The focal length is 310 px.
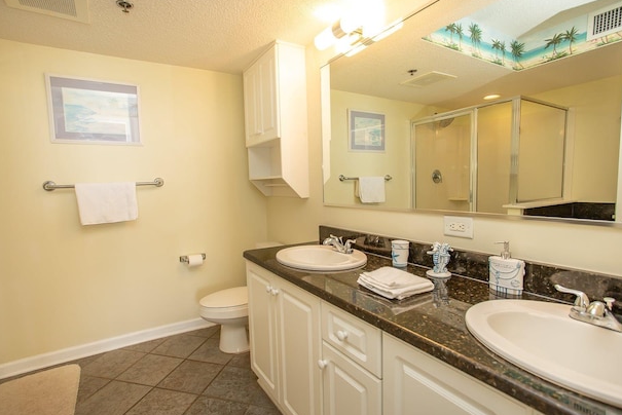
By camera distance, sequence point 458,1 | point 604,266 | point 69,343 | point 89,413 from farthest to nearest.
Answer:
1. point 69,343
2. point 89,413
3. point 458,1
4. point 604,266

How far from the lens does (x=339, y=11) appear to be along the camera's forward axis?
176 cm

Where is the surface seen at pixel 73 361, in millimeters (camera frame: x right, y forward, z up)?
(-1701, 2208, -1101)

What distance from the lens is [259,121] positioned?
2.38 metres

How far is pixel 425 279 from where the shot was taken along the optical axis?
115 centimetres

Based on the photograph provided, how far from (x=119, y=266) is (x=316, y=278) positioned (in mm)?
1845

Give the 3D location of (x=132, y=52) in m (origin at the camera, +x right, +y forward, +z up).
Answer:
(-1.28, 2.24, 1.10)

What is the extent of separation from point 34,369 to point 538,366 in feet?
9.46

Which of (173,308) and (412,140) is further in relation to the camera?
(173,308)

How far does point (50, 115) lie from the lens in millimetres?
2104

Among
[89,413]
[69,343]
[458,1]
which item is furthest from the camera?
[69,343]

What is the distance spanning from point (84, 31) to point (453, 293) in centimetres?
246

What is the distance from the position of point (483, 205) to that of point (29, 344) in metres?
2.90

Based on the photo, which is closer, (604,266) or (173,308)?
(604,266)

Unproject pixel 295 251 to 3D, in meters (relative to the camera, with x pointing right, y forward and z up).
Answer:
(-0.09, 1.80, -0.25)

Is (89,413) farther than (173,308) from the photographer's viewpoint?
No

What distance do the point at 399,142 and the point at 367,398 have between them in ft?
3.75

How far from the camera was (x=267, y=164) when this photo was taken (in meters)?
2.73

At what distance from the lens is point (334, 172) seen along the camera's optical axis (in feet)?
6.68

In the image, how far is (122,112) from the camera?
2.33 m

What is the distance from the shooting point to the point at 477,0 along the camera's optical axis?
1.21 metres

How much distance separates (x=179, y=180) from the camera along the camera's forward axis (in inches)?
101

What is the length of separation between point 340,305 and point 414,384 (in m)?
0.32
